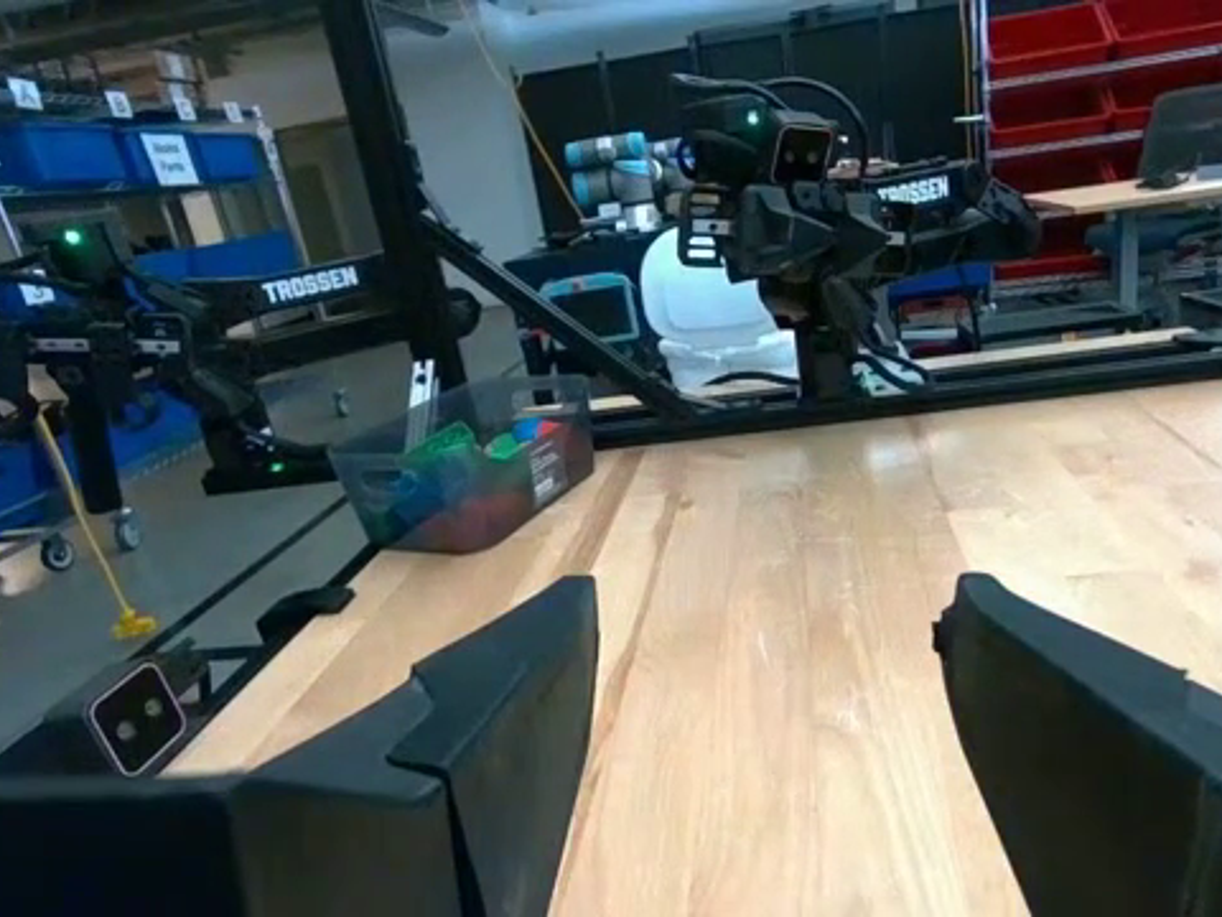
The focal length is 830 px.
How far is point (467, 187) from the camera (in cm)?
436.1
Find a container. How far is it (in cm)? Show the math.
Location: (472, 462)
Edge pixels: (362, 520), (587, 413)
Size in pixels = sqrt((587 - 362)^2 + (520 - 413)^2) = 249 px
True size ≈ 20.0 cm
Distance = focal length * true size / size in pixels = 830 * 20.0 / 249 = 66.7 cm
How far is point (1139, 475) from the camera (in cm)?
56.0
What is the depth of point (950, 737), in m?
0.346
